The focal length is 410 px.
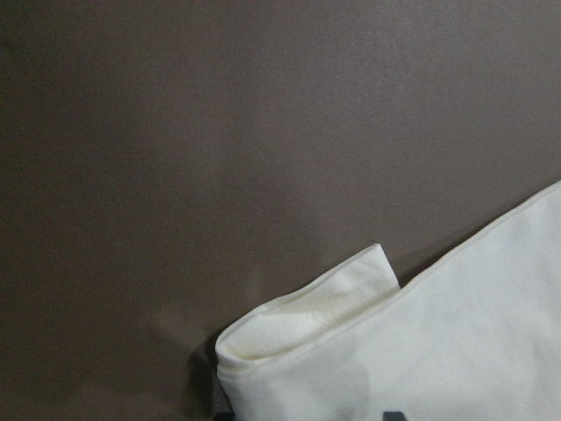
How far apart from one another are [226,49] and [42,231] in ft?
0.30

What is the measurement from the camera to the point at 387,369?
16.2 centimetres

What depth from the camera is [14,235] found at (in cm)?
13.3

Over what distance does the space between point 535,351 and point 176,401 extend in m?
0.17

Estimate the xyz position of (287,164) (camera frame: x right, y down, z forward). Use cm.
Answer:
(0.2, -1.9, 16.2)

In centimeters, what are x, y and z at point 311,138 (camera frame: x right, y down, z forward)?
(1.2, -3.0, 16.5)

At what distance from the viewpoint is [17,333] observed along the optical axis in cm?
13.5

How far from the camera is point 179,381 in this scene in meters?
0.15

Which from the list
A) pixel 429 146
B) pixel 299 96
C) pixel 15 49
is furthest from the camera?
pixel 429 146

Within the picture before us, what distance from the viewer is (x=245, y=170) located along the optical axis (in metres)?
0.16

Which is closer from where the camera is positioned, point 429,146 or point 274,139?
point 274,139

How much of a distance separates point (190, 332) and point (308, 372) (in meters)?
0.05

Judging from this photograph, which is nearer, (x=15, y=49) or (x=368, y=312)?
(x=15, y=49)

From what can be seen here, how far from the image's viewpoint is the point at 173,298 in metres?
0.15

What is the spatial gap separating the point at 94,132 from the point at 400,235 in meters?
0.13

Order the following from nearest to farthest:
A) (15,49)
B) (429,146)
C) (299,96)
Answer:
(15,49), (299,96), (429,146)

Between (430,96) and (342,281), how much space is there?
0.09m

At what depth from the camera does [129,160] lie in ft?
0.47

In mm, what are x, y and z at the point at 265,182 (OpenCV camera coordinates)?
(-6, -12, 160)

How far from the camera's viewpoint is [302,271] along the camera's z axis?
167 millimetres

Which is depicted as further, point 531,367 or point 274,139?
point 531,367

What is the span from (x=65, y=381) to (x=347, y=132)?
0.14 m

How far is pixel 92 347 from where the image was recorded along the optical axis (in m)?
0.14
